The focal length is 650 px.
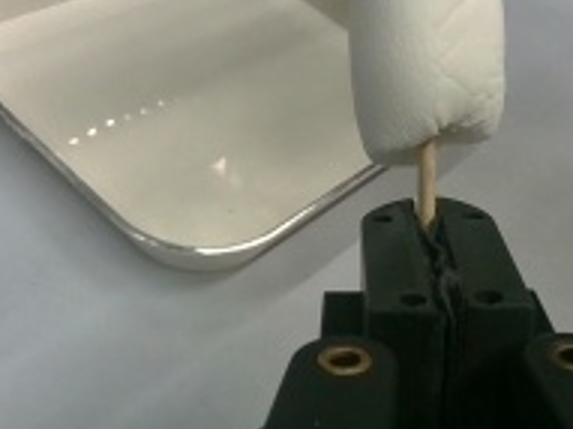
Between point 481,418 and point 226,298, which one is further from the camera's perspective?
point 226,298

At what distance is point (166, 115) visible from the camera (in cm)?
23.4

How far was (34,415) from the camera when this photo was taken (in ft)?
0.531

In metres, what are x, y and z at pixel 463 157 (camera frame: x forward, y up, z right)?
(0.242, 0.022, 0.067)

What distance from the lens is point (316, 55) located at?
26.8 centimetres

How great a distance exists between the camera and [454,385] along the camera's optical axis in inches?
3.06

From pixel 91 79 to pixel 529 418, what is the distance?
20.9 centimetres

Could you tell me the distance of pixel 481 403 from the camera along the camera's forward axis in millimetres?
77

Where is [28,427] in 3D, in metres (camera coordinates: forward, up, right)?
(0.160, -0.051, -0.060)

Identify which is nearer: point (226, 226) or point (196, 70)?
point (226, 226)

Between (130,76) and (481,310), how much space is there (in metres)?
0.196

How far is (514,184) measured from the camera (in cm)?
23.6

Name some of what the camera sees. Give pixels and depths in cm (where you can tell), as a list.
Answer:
- white marshmallow [424, 55]: 9.6 cm
- thin wooden skewer [421, 181]

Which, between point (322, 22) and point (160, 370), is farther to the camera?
point (322, 22)

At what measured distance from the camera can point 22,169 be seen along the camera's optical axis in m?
0.212

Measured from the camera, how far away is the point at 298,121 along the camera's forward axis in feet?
0.789

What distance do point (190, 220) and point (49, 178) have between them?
0.150ft

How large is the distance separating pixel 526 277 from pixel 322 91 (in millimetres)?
105
